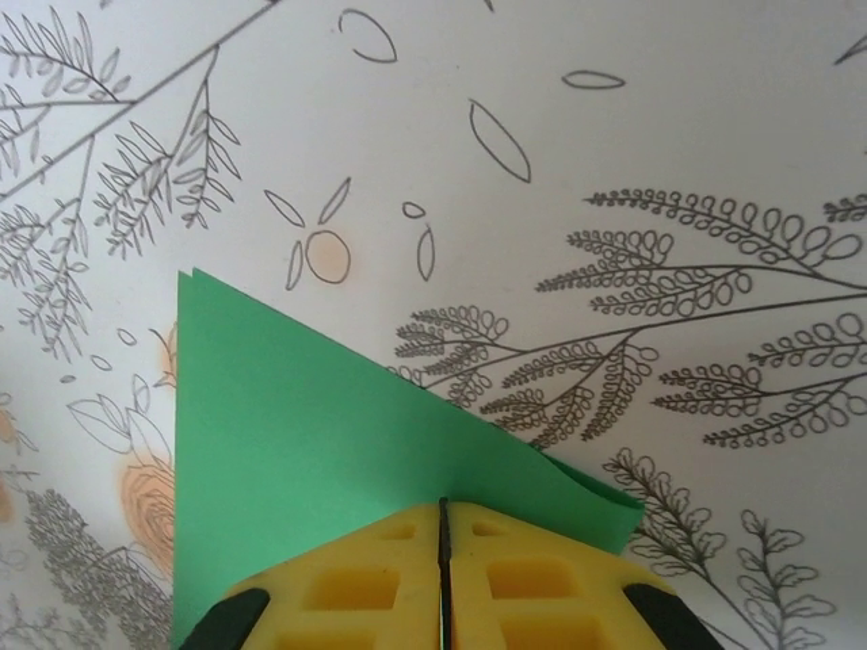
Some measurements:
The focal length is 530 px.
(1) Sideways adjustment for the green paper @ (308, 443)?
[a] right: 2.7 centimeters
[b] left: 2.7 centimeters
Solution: [b] left: 2.7 centimeters
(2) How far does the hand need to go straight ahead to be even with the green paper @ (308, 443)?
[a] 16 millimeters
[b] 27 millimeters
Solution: [a] 16 millimeters
